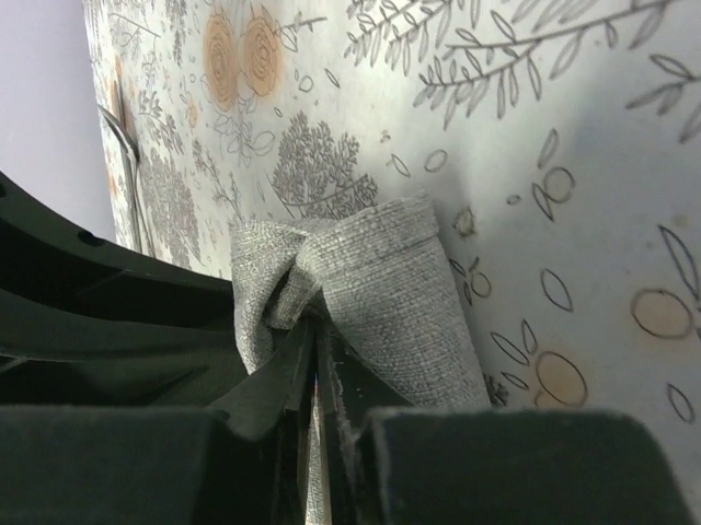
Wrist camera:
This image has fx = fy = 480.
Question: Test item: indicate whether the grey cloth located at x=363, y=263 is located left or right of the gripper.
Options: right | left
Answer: right

